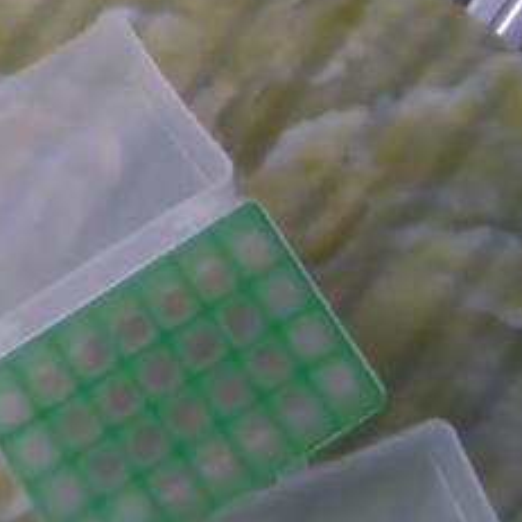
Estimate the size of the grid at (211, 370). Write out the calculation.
True span ≈ 12.0 cm
Endpoints: (25, 489), (322, 300)
Span in pixels = √((322 − 25)² + (489 − 300)²) = 352 px
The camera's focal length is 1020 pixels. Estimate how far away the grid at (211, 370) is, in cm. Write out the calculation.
Depth = focal length × true span ÷ span in pixels = 1020 × 12.0 ÷ 352 = 34.8 cm
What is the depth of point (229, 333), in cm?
34.9
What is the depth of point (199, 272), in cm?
35.2
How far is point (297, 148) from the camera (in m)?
0.486
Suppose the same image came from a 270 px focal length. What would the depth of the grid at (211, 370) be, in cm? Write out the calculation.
Depth = focal length × true span ÷ span in pixels = 270 × 12.0 ÷ 352 = 9.2 cm
